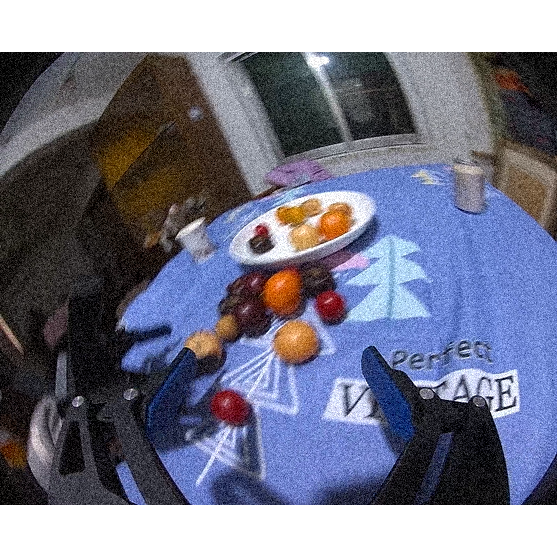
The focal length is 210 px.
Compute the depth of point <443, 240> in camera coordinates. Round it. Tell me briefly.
Somewhere near 22 cm.

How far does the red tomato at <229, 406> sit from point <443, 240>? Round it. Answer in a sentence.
That's roughly 31 cm.

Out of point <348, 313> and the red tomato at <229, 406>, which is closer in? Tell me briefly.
Should be the red tomato at <229, 406>.

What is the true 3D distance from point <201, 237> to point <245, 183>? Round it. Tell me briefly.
Looks like 126 cm.

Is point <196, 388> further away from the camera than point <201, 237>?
Nope

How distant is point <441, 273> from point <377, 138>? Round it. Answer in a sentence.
They're about 143 cm apart.

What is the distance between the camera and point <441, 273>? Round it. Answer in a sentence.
It's roughly 19 cm from the lens.

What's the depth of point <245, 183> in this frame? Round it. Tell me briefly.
149 cm.

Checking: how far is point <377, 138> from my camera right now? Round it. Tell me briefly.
Around 108 cm.

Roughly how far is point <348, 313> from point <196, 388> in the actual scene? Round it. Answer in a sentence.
My estimate is 18 cm.

